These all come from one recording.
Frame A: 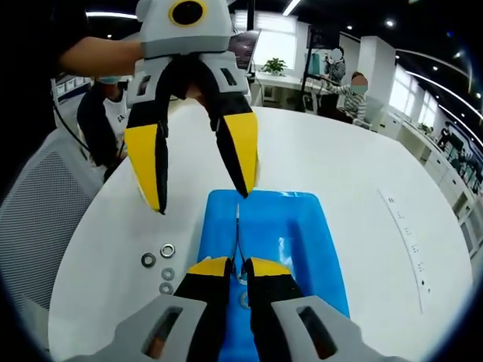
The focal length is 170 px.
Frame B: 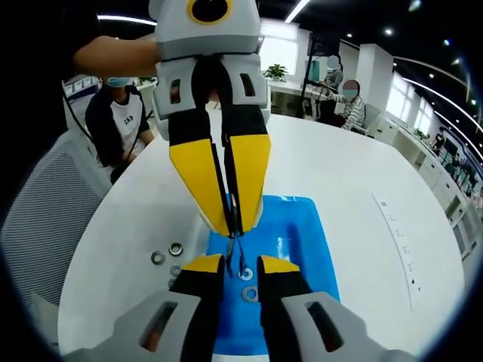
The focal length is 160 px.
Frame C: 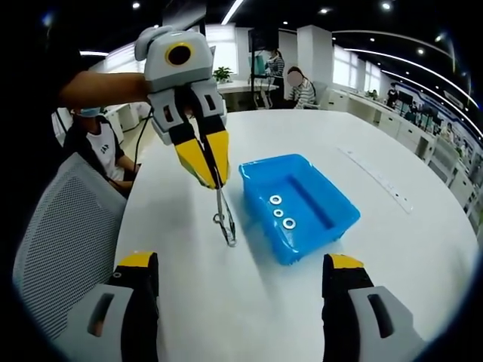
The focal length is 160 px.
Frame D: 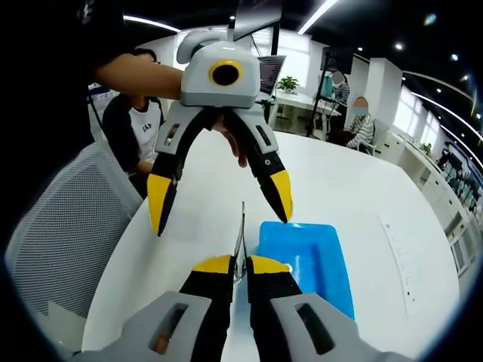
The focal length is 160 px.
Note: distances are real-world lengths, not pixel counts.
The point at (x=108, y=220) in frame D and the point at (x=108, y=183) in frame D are 7.0 centimeters apart.
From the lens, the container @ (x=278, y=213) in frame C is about 24.4 centimeters away.
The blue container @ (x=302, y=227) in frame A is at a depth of 19.0 centimeters.
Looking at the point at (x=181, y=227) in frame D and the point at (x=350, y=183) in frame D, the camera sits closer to the point at (x=181, y=227) in frame D.
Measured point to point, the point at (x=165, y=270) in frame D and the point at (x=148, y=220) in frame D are 10.8 centimeters apart.
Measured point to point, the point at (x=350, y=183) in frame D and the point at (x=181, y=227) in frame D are 47.9 centimeters apart.
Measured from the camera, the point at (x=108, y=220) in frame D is 21.7 centimeters away.
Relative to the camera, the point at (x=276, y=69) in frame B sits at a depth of 234.6 centimeters.
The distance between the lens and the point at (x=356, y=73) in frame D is 261.1 centimeters.
